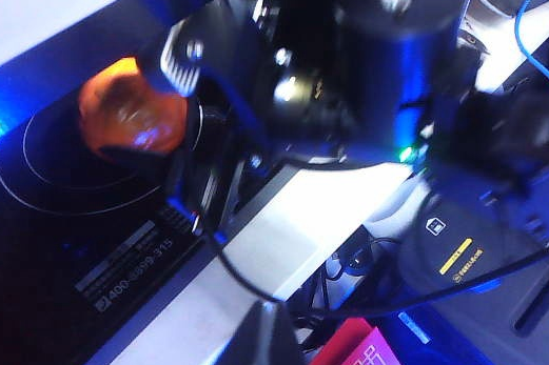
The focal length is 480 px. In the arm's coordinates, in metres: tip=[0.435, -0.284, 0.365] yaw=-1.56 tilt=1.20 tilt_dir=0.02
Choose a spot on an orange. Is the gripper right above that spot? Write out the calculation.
Orange: pixel (126, 113)
Where the gripper would land: below the picture
Offset right in the picture ≈ -0.103 m
Offset up in the picture ≈ 0.146 m
Picture right, in the arm's axes = (cos(yaw), sin(yaw)) = (cos(-1.56), sin(-1.56)) = (0.011, -1.000)
Picture up, in the arm's axes = (-sin(yaw), cos(yaw)) = (1.000, 0.011)
Move = offset right * picture right + offset up * picture up = -0.103 * (0.011, -1.000) + 0.146 * (1.000, 0.011) = (0.145, 0.105) m
New position = tip + move = (0.435, -0.284) + (0.145, 0.105) = (0.580, -0.179) m
Distance to move = sqrt(0.145^2 + 0.105^2) = 0.179 m
Lined up (within 0.02 m)? 0.179 >= 0.02, so no
